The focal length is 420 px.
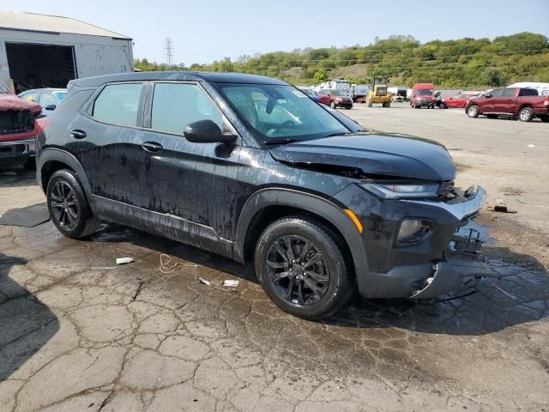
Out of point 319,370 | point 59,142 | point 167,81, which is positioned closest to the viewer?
point 319,370

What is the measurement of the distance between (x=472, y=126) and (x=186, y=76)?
1897 centimetres

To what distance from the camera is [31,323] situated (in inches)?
119

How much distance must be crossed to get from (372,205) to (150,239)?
2931 millimetres

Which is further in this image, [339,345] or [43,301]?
[43,301]

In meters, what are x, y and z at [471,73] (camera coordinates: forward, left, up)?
(78.94, -37.16, 25.01)

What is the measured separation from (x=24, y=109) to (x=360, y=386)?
777cm

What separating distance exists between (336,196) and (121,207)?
226 centimetres

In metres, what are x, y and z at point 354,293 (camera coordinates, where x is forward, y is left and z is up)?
(3.50, -0.67, -0.73)

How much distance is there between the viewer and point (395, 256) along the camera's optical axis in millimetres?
2686

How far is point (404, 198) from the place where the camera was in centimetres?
267

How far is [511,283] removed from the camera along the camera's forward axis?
3.78m

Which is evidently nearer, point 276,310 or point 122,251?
point 276,310

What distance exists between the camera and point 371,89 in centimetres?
4497

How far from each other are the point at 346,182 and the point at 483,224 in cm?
352

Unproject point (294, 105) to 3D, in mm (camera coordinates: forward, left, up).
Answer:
(3932, -190, 948)

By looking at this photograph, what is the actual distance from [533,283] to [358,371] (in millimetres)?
2249

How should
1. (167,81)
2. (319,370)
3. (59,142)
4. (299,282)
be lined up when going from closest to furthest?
1. (319,370)
2. (299,282)
3. (167,81)
4. (59,142)

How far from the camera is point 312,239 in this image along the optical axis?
2.89m

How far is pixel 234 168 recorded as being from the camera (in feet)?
10.5

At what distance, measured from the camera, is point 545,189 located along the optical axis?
7.49 metres

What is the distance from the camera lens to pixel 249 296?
3473 millimetres
